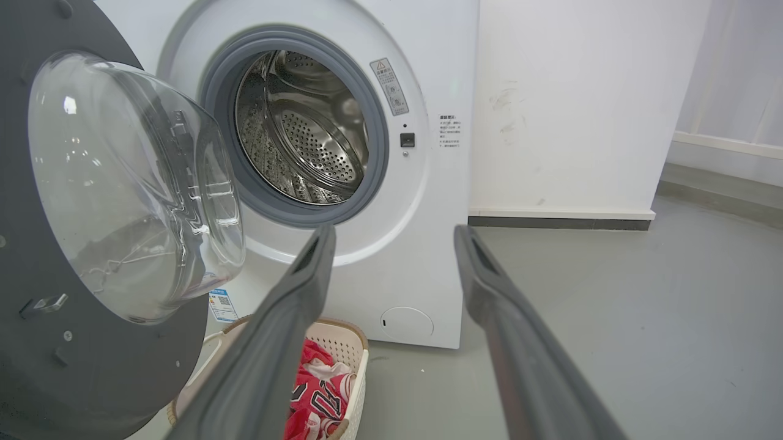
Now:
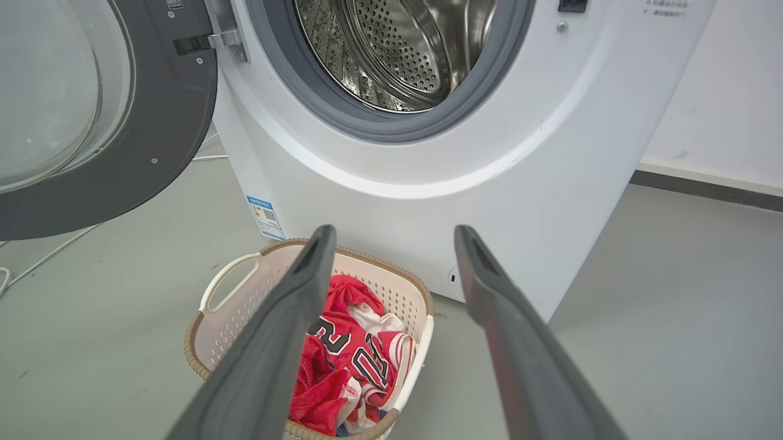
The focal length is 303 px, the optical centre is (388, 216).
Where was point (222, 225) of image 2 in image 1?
hidden
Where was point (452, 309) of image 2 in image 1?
[388, 350]
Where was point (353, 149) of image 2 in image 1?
[292, 235]
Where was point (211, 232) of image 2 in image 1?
hidden
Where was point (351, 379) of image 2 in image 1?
[311, 414]
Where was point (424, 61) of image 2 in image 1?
[341, 160]
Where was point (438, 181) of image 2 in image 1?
[358, 250]
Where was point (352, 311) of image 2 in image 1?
[307, 367]
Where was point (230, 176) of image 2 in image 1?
hidden
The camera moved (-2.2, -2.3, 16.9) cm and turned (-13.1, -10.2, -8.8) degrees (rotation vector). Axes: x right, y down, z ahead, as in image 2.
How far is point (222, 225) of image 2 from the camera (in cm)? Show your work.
Same point in image 1: hidden, so can't triangulate
Depth: about 78.9 cm
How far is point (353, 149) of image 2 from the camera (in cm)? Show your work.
Same point in image 1: (292, 235)
Lens distortion: small
Corrected for the turn = (292, 235) rotated by (13.1, 10.2, 8.8) degrees = (351, 155)
Shift in y = 155 - 149 = 6 px, too small to triangulate
Depth: about 44.8 cm
